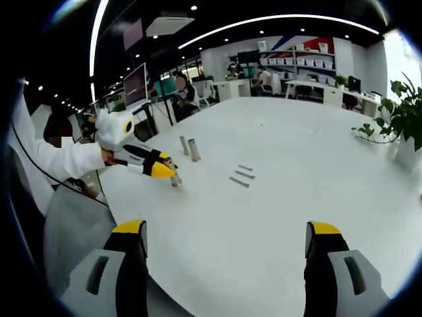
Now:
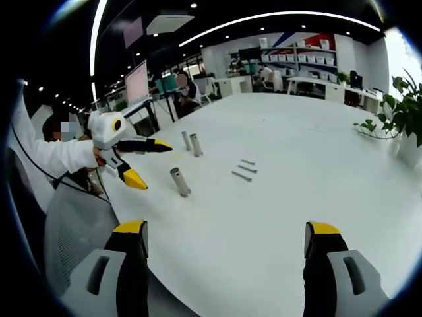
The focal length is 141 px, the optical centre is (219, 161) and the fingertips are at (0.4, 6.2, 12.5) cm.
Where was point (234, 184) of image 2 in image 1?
[231, 189]
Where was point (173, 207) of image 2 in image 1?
[171, 210]
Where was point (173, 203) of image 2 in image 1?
[171, 206]
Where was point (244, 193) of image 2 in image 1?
[242, 198]
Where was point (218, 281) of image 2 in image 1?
[216, 283]
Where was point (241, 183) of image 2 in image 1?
[239, 189]
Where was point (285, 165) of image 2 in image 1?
[282, 170]
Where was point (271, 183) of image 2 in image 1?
[268, 188]
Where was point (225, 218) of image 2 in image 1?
[223, 223]
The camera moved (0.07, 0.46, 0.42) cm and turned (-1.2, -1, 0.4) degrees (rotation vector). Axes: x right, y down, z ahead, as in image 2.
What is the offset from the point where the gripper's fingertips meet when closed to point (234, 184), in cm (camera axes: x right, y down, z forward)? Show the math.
Match in image 1: (231, 189)
Lens distortion: small
Without the rotation = (231, 189) rotated by (1.2, 1, -0.4) degrees = (234, 186)
Parallax in y = 186 − 184 = 2 px, too small to triangulate
Depth by eye ≈ 28.7 cm
Right of the camera = (x − centre x) × depth / focal length = (234 − 219) × 28.7 / 141 = 3.1 cm
Down from the camera = (y − centre y) × depth / focal length = (184 − 161) × 28.7 / 141 = 4.7 cm
Offset = (right, down, depth) − fingertips = (3.1, 4.7, 28.7) − (0.4, 6.2, 12.5) = (2.7, -1.5, 16.2) cm
If I closed now, would that point be between the fingertips? no
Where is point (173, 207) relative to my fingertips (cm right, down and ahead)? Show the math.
Match in image 1: (171, 210)
Lens distortion: small
Without the rotation = (171, 210) rotated by (1.2, 1, -0.4) degrees = (174, 207)
Parallax in x = 174 − 173 = 1 px, too small to triangulate
Depth by eye ≈ 26.3 cm
Right of the camera ≈ -9.4 cm
Down from the camera ≈ 9.3 cm
Offset = (right, down, depth) − fingertips = (-9.4, 9.3, 26.3) − (0.4, 6.2, 12.5) = (-9.8, 3.1, 13.8) cm
If I closed now, would that point be between the fingertips? no
